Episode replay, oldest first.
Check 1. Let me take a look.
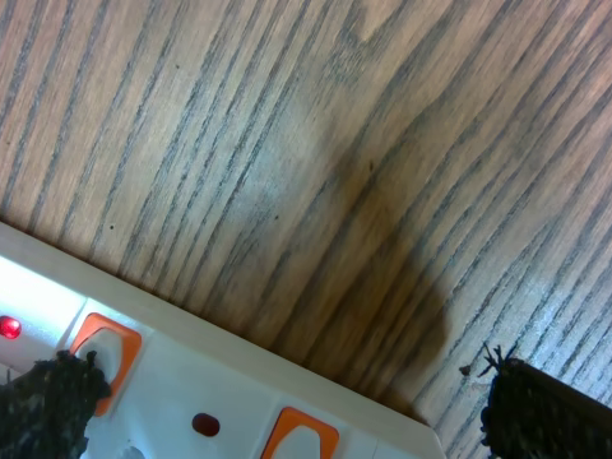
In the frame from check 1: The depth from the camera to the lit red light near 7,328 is four inches.
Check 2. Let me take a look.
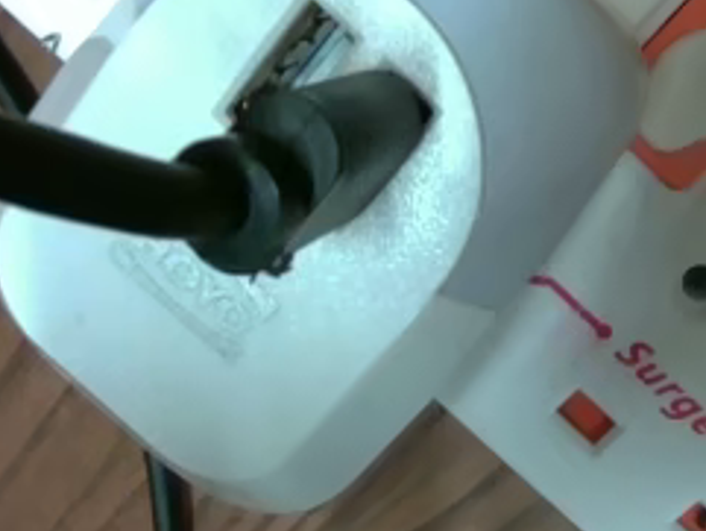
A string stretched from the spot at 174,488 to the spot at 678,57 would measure five inches.
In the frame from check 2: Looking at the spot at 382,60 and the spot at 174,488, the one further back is the spot at 174,488.
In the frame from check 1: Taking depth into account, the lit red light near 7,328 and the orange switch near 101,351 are one inch apart.
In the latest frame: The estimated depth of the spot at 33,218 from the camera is four inches.
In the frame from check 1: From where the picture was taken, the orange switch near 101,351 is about four inches away.
